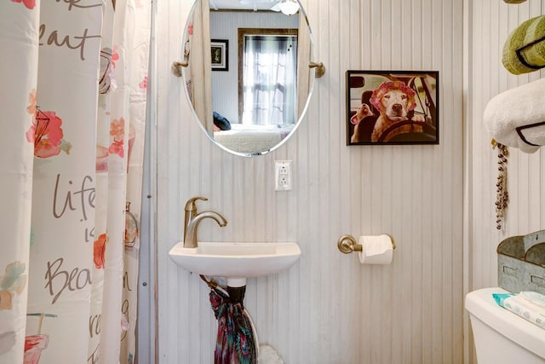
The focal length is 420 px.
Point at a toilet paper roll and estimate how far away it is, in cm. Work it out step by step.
Location: (375, 250)
Endpoints: (359, 251), (392, 249)
Apparent size = √((392 - 359)² + (251 - 249)²) = 33 px
True size ≈ 11.4 cm
Distance = focal length × true size / apparent size = 420 × 11.4 / 33 = 145.1 cm
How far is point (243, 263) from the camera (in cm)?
130.0
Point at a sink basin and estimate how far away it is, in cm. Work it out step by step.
Location: (235, 259)
Endpoints: (172, 259), (298, 257)
Apparent size = √((298 - 172)² + (259 - 257)²) = 126 px
True size ≈ 40.0 cm
Distance = focal length × true size / apparent size = 420 × 40.0 / 126 = 133.3 cm
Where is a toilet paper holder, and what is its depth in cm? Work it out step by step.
Location: (353, 245)
Endpoints: (337, 245), (394, 243)
Apparent size = √((394 - 337)² + (245 - 243)²) = 57 px
True size ≈ 20.2 cm
Distance = focal length × true size / apparent size = 420 × 20.2 / 57 = 148.8 cm
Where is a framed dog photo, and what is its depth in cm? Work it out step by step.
Location: (392, 107)
Endpoints: (347, 107), (438, 107)
Apparent size = 438 - 347 = 91 px
True size ≈ 32.7 cm
Distance = focal length × true size / apparent size = 420 × 32.7 / 91 = 150.9 cm
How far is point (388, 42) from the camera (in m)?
1.52
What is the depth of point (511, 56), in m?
1.05
